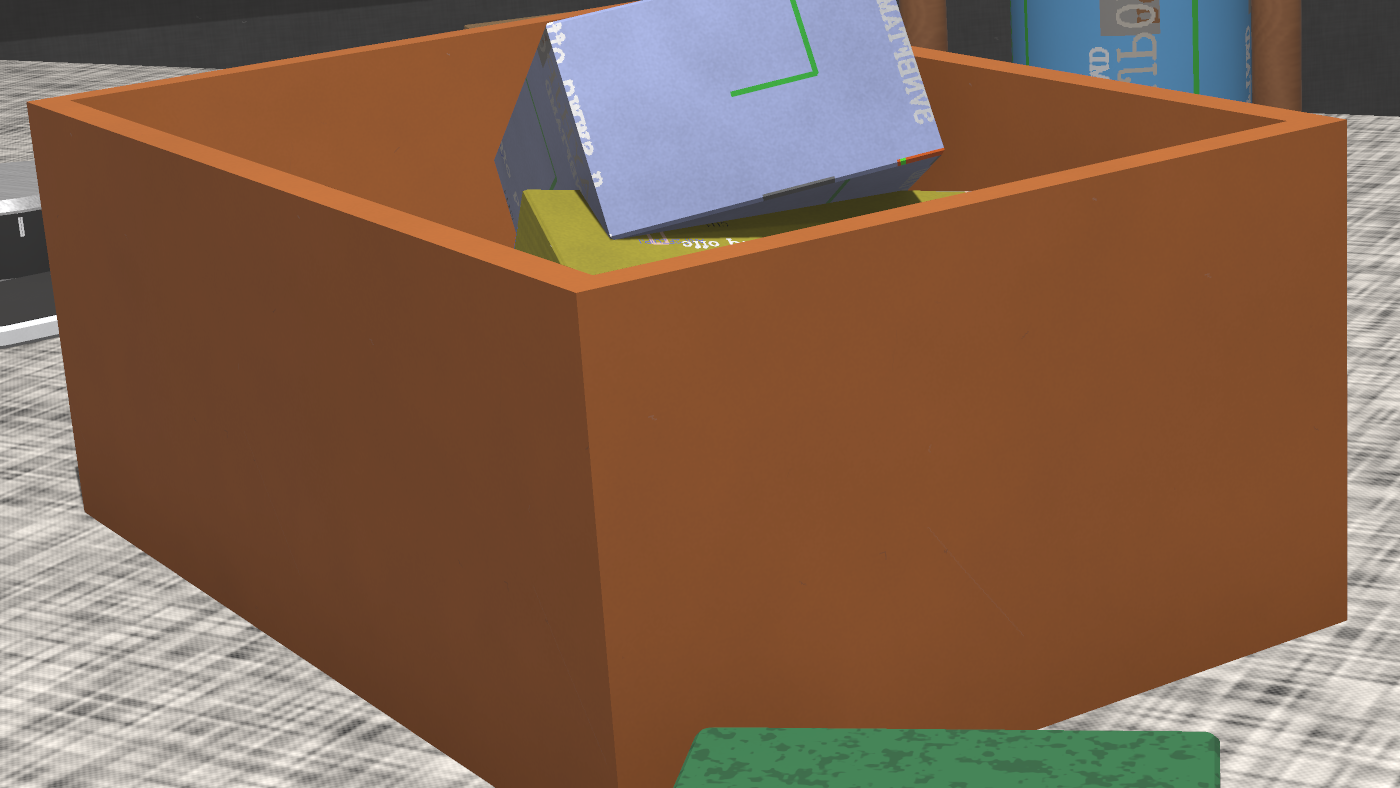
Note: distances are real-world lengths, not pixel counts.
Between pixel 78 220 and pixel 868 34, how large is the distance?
233 millimetres

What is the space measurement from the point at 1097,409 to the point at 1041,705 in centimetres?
6.6

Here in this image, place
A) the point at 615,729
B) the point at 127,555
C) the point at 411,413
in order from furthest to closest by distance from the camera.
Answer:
1. the point at 127,555
2. the point at 411,413
3. the point at 615,729

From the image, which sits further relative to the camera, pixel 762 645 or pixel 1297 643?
pixel 1297 643

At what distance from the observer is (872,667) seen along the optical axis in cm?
56.9

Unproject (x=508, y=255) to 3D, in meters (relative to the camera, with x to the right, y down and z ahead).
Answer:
(-0.038, -0.027, 0.543)

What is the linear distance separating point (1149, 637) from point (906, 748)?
0.116 meters

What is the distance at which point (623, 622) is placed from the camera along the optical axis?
1.747 ft

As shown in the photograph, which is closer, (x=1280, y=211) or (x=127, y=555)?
(x=1280, y=211)

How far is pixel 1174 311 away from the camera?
595 mm

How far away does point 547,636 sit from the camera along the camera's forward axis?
1.812 ft

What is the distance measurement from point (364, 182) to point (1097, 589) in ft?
0.975

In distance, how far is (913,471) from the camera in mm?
565

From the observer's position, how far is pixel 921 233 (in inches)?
21.76

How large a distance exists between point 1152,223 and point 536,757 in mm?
173

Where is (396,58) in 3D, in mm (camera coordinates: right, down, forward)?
(-89, -98, 804)

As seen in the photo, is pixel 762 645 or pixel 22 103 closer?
pixel 762 645

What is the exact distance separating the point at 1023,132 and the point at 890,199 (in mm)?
53

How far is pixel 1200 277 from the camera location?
0.597 metres

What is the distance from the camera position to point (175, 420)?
709 millimetres

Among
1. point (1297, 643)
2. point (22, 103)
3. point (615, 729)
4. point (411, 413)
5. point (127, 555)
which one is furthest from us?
point (22, 103)

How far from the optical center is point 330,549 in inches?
25.17

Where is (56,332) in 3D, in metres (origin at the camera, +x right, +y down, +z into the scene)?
(-0.230, -0.022, 0.982)
